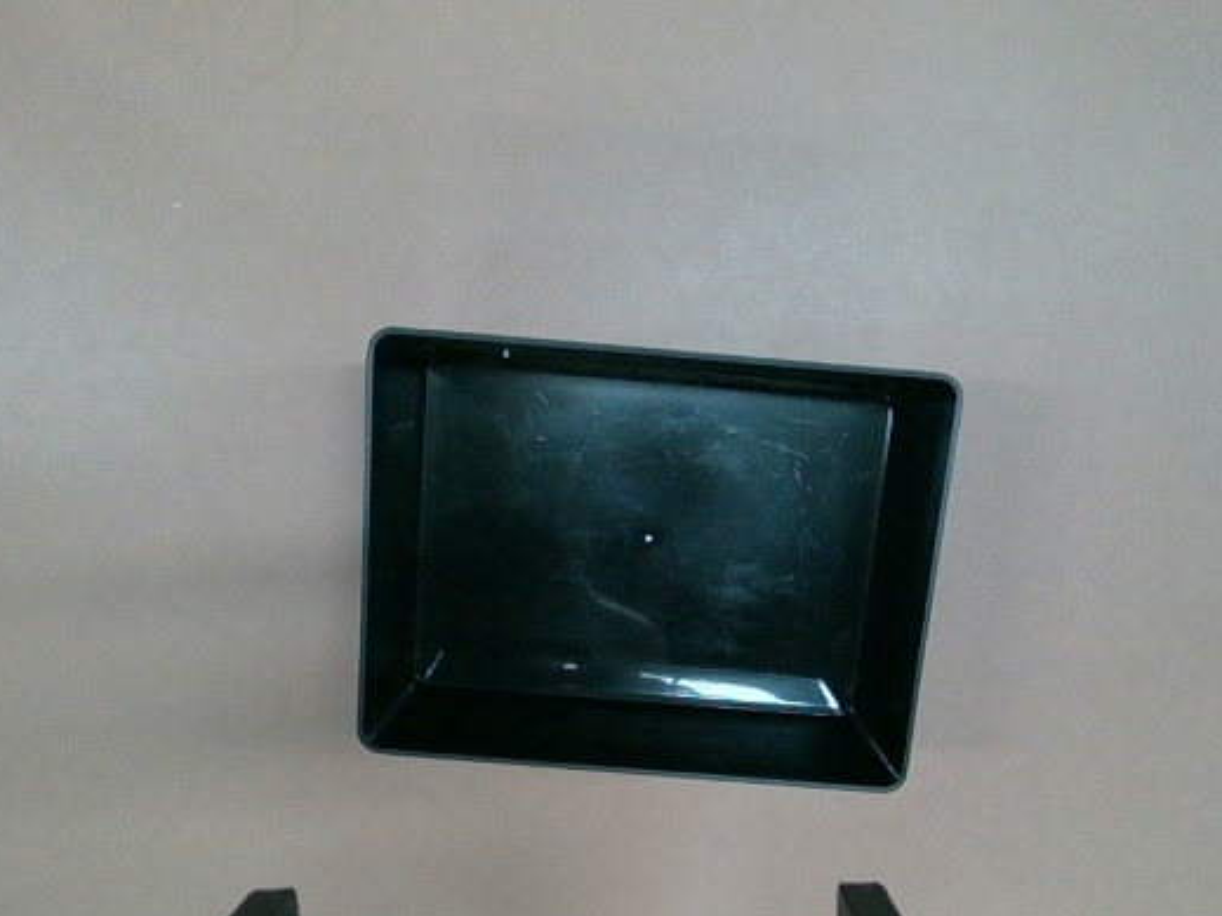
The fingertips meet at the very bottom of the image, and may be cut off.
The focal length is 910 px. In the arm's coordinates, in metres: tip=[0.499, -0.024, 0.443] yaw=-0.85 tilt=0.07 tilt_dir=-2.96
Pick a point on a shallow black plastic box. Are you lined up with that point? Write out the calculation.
Shallow black plastic box: pixel (653, 563)
Spot straight below the gripper: (631, 539)
Error right in the image: about 0.014 m
Error up in the image: about -0.016 m
Image right, in the arm's axes = (cos(yaw), sin(yaw)) = (cos(-0.85), sin(-0.85)) = (0.660, -0.751)
Image up, in the arm's axes = (-sin(yaw), cos(yaw)) = (0.751, 0.660)
Move = error right * image right + error up * image up = 0.014 * (0.660, -0.751) + (-0.016) * (0.751, 0.660) = (-0.003, -0.021) m
New position = tip + move = (0.499, -0.024) + (-0.003, -0.021) = (0.496, -0.045) m
Distance to move = sqrt((-0.003)^2 + (-0.021)^2) = 0.021 m
Lined up (within 0.02 m)? 0.021 >= 0.02, so no
